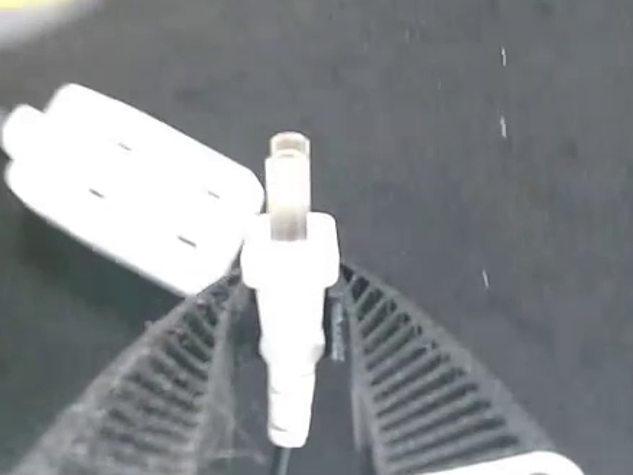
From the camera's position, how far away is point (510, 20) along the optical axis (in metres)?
0.201

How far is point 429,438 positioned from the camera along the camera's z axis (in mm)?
85

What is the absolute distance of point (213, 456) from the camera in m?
0.089

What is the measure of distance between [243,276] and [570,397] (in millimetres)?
116

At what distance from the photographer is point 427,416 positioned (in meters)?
0.088

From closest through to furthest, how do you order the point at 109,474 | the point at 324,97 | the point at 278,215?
the point at 109,474 → the point at 278,215 → the point at 324,97

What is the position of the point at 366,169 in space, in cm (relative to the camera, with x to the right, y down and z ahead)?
(1.4, -1.9, 18.0)

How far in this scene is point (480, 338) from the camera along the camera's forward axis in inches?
7.10

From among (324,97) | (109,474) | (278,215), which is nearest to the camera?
(109,474)

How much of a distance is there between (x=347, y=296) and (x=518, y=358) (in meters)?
0.089

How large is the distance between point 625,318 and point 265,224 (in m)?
0.130

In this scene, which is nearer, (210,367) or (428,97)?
(210,367)

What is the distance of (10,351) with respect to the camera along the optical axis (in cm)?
15.2

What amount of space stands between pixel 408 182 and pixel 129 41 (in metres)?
0.083

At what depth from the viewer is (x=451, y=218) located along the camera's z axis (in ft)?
0.606

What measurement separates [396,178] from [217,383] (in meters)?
0.102

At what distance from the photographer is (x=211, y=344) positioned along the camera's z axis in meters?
0.103

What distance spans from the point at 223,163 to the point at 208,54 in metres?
0.042

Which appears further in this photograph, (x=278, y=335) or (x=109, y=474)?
(x=278, y=335)

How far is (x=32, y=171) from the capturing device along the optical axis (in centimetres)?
14.3

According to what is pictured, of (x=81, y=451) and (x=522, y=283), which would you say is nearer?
(x=81, y=451)

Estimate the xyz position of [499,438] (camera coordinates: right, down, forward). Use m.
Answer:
(0.023, 0.025, 0.085)

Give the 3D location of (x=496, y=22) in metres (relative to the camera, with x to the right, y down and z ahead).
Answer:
(0.056, -0.067, 0.199)
